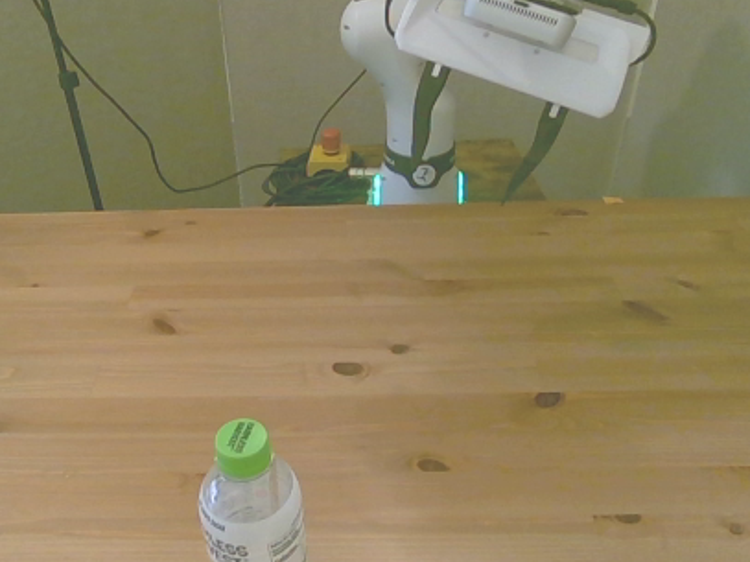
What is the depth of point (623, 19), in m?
0.591
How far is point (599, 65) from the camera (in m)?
0.592
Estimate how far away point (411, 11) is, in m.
0.624
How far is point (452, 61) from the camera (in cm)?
62.6
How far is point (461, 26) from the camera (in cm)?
61.7
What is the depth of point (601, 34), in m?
0.586
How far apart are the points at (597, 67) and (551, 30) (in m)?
0.049
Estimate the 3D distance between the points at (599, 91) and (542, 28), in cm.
7.1
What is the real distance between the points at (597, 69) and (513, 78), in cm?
6.7
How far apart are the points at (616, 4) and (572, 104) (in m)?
0.085
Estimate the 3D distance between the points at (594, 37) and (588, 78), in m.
0.032
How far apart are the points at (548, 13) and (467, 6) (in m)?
0.068
